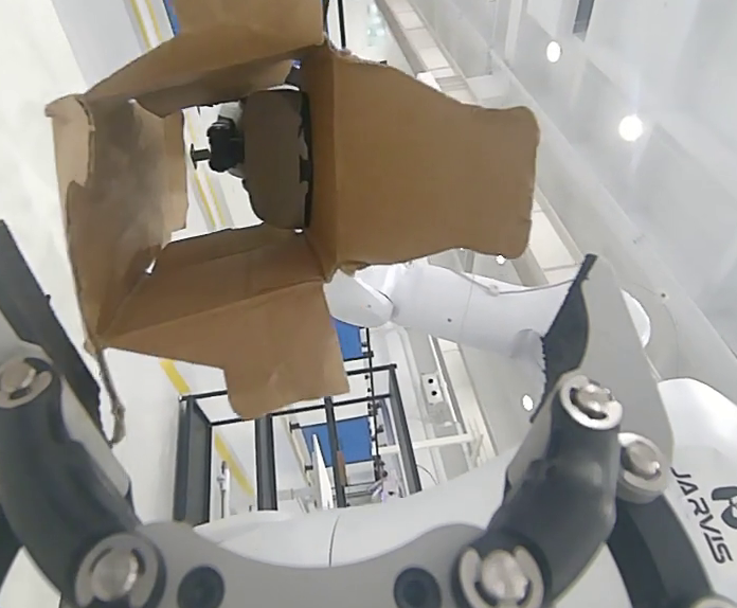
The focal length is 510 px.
The distance from the camera to the spot at column 504, row 297 comes out to 64.1 cm.
Measured from the camera, the spot at column 608, row 362 is 9.8 cm away.
The spot at column 635, row 412 appears at a camera distance of 9.3 cm.
The z-distance from the camera to the spot at column 724, row 587 is 38.6 cm.
Of the spot at column 570, row 157 and the spot at column 604, row 467, the one nearer the lens is the spot at column 604, row 467.
